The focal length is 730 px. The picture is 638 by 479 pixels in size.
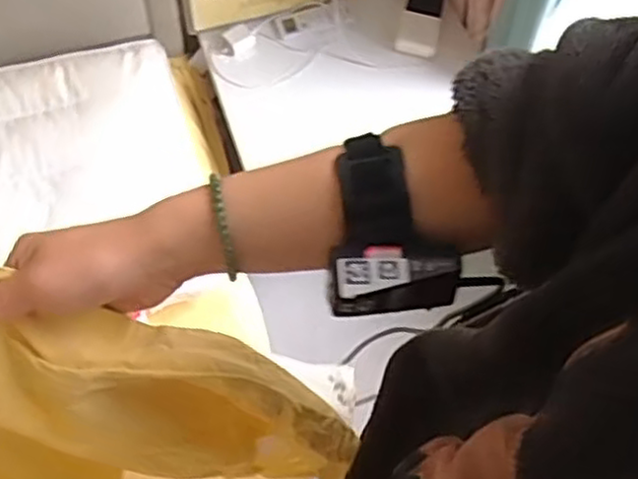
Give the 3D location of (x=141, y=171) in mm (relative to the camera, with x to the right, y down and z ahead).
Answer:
(-253, -96, 1019)

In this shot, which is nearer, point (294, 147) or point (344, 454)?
point (344, 454)

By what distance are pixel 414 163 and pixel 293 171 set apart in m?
0.065

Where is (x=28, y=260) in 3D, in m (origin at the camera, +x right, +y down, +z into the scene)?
(-0.158, 0.011, 0.388)

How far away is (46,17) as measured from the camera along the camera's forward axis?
127.1cm

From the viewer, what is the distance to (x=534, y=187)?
13.11 inches

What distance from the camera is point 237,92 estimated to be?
1180mm

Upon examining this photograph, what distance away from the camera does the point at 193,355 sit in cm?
44.5

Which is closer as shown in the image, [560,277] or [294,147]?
[560,277]

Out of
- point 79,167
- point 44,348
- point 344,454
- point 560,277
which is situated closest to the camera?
point 560,277

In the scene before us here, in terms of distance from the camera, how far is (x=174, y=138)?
3.479 feet

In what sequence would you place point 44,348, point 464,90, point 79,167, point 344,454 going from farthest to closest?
point 79,167 → point 344,454 → point 44,348 → point 464,90

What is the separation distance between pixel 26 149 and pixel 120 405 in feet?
2.080

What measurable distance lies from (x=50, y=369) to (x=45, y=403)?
3.4 cm

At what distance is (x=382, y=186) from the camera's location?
382 millimetres

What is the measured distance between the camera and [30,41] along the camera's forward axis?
1.335 metres

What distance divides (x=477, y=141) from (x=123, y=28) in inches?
40.62

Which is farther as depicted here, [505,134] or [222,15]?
[222,15]

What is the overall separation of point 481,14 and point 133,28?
1.929 feet

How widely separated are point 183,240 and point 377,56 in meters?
0.901

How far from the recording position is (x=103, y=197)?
0.992 m

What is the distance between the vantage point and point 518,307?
1.102 feet

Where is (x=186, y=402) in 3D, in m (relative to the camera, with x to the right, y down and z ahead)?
(-0.091, 0.111, 0.494)
